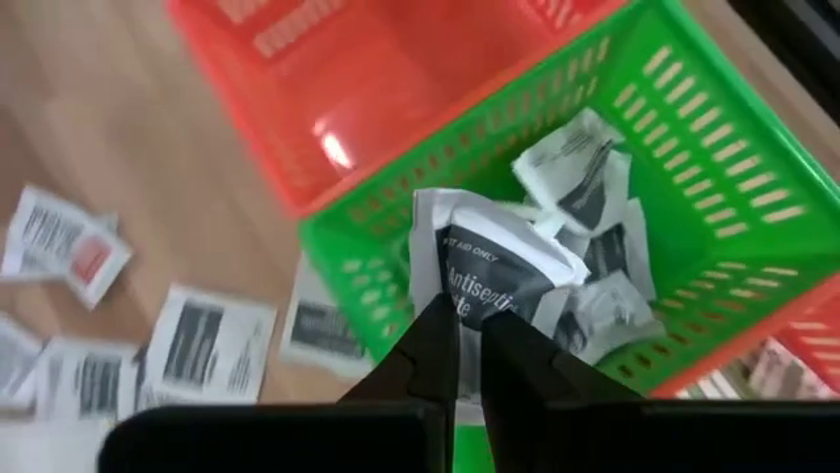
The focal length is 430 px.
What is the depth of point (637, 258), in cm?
17.9
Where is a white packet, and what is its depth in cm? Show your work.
Pixel: (59, 235)
Opposite edges: (45, 265), (87, 214)
Span in pixels = √((87 − 45)² + (265 − 214)²) = 66 px
Physical span ≈ 3.4 cm
Depth = focal length × physical span ÷ span in pixels = 430 × 3.4 ÷ 66 = 22.2 cm
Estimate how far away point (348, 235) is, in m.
0.172
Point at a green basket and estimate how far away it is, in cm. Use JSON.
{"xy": [739, 195], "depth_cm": 15.7}
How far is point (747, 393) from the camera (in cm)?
16.8
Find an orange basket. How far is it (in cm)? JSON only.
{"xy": [343, 76], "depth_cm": 21.2}
